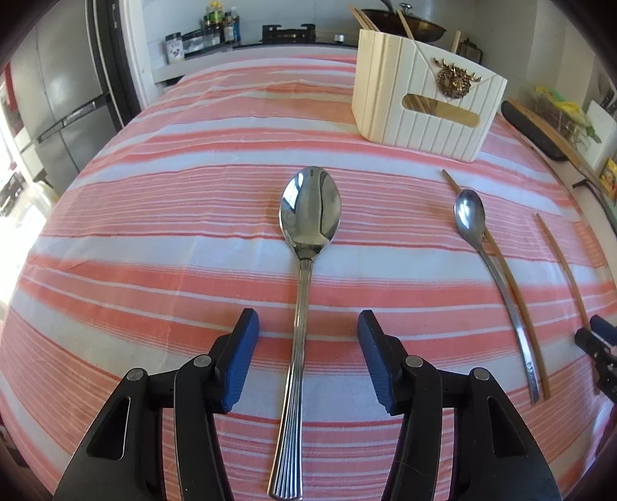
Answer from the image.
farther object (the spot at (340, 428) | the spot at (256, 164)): spot at (256, 164)
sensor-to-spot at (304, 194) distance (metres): 0.15
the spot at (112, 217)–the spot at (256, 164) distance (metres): 0.15
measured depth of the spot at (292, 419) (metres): 0.09
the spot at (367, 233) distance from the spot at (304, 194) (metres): 0.05
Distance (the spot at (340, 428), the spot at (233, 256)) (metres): 0.12
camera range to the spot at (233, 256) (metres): 0.15
